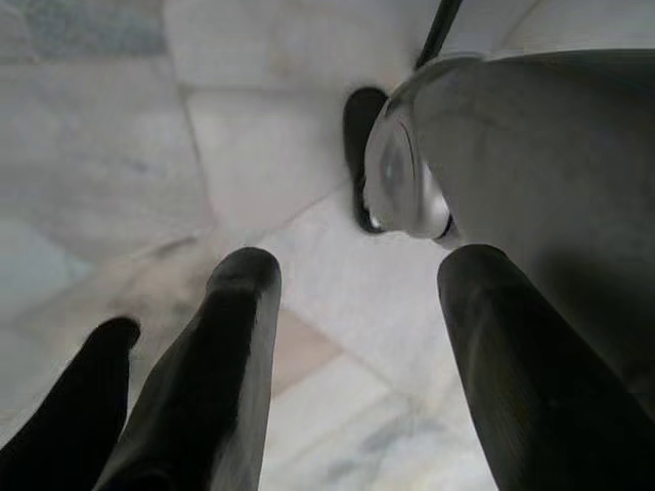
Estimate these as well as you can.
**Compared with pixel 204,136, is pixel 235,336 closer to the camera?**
yes

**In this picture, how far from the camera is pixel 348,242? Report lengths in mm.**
599

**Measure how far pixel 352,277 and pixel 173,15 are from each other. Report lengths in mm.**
421

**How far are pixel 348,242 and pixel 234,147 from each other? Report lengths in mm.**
207

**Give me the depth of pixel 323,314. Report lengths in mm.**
639

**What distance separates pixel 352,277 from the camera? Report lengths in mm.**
617

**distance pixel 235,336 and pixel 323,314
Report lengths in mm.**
578

